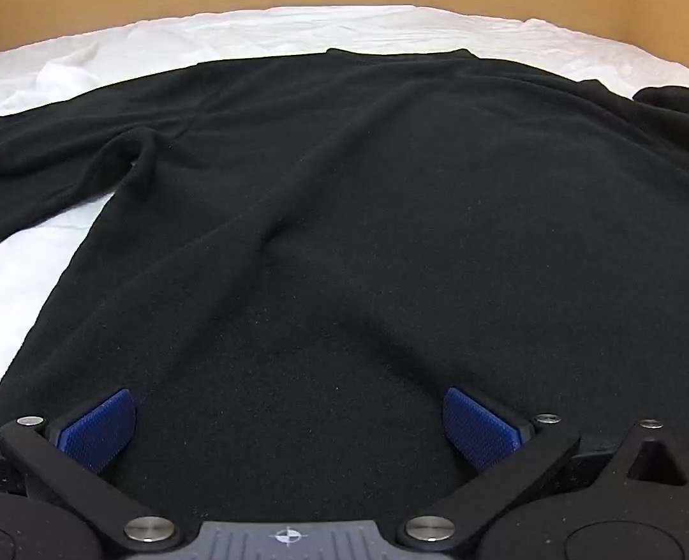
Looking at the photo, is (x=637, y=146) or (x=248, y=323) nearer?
(x=248, y=323)

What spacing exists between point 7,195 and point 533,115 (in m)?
0.409

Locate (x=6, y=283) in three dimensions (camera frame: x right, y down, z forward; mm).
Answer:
(-159, 2, 184)

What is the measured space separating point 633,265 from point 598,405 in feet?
0.323

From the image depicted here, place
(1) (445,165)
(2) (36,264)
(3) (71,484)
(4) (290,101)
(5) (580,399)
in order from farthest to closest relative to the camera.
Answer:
(4) (290,101), (1) (445,165), (2) (36,264), (5) (580,399), (3) (71,484)

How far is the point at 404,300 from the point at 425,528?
122mm

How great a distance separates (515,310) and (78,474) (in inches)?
6.37

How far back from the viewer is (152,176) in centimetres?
24.0

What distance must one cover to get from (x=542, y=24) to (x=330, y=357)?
1.013 m

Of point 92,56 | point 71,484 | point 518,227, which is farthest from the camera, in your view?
point 92,56

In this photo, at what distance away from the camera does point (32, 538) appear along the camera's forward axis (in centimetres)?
4.8

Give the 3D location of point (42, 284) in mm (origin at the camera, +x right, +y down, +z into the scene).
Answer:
(-137, 3, 185)

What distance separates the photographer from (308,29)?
664 millimetres

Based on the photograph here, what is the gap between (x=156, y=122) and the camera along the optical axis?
309mm

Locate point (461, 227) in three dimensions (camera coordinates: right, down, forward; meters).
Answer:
(0.058, -0.026, 0.229)

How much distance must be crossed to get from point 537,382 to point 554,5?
1.065m

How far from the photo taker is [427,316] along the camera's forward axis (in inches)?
6.89

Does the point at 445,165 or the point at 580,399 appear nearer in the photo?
the point at 580,399

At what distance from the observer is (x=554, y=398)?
0.147 m

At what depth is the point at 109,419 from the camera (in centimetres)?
11.3

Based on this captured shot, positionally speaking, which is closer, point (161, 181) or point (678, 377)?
point (678, 377)

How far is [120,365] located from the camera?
0.495 feet

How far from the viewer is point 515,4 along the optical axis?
2.873 ft
